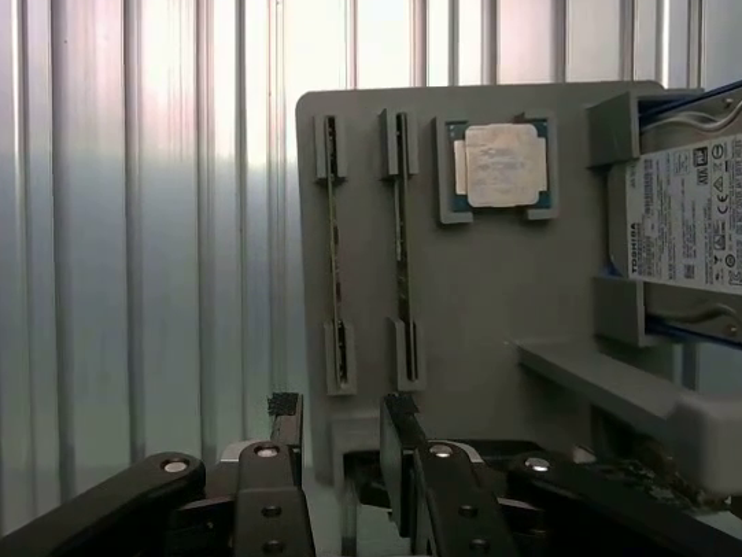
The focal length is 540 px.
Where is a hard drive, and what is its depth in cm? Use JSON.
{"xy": [686, 214], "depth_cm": 23.3}
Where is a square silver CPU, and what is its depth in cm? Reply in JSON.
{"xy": [501, 163], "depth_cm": 28.2}
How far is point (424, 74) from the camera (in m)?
0.303
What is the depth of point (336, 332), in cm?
27.8
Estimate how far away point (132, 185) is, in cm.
30.0
